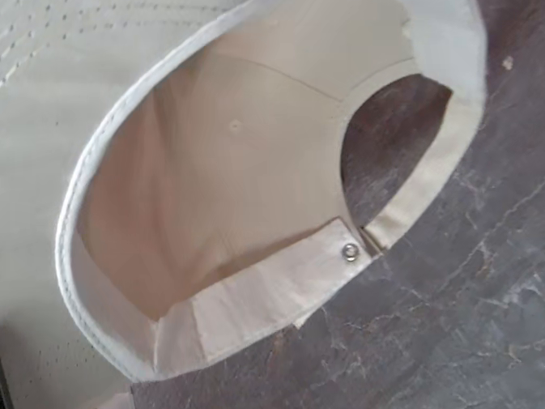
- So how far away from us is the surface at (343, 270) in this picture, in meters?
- 0.272 m.
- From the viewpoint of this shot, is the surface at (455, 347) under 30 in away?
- Yes.
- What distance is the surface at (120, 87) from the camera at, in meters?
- 0.143 m.
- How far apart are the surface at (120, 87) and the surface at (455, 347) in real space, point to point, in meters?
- 0.332 m.
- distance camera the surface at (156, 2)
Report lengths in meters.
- 0.137 m.
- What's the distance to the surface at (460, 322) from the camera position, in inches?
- 16.4 in.
